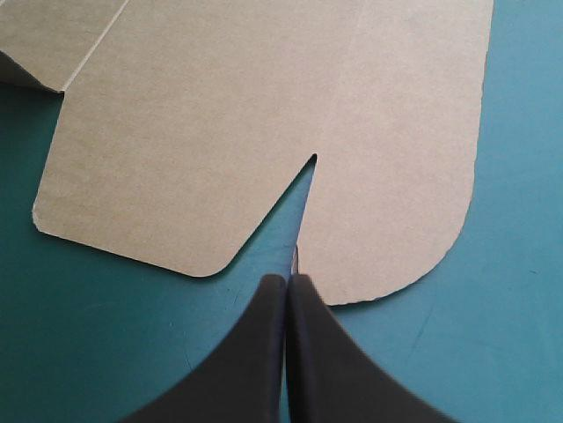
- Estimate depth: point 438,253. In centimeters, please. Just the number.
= 24.8
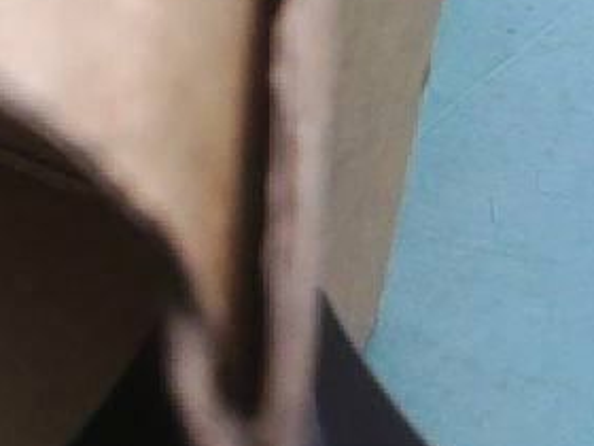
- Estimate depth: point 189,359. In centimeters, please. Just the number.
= 10.0
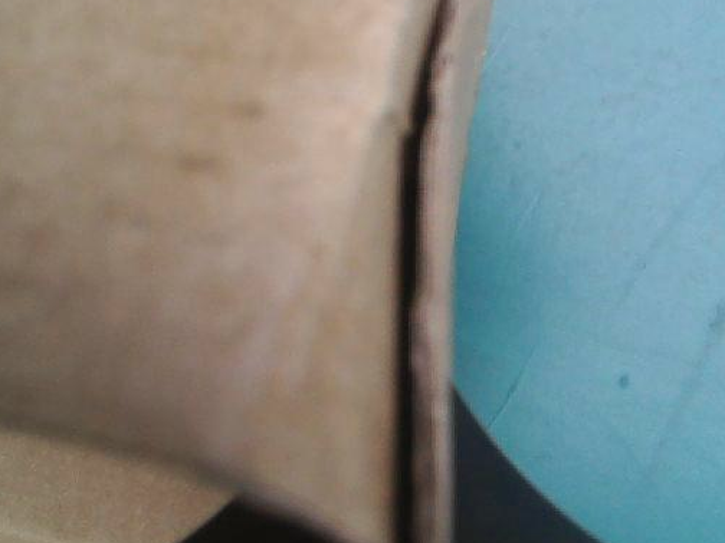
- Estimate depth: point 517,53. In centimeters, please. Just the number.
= 23.8
